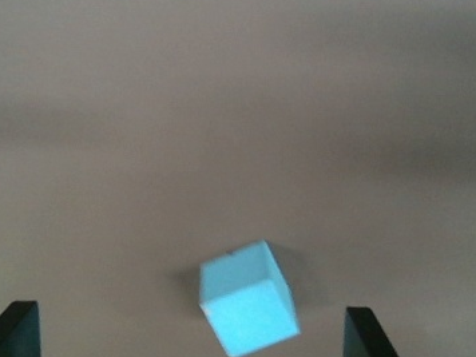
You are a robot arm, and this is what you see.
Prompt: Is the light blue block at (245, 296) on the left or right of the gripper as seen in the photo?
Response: For the light blue block at (245, 296), it's right.

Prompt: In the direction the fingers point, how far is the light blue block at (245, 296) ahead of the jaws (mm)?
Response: The light blue block at (245, 296) is 226 mm ahead.

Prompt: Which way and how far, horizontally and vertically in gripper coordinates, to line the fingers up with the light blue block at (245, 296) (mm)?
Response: To line the gripper up with the light blue block at (245, 296) in its own frame, it should move 26 mm to the right and 81 mm down.

